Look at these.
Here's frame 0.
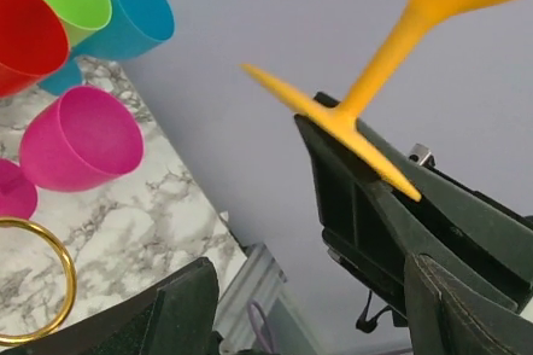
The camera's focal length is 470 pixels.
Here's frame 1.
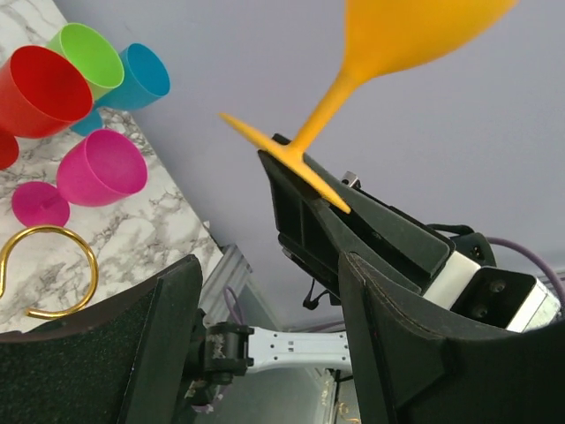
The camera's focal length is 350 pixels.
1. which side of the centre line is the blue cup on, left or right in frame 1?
left
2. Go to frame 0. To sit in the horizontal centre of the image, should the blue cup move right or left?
right
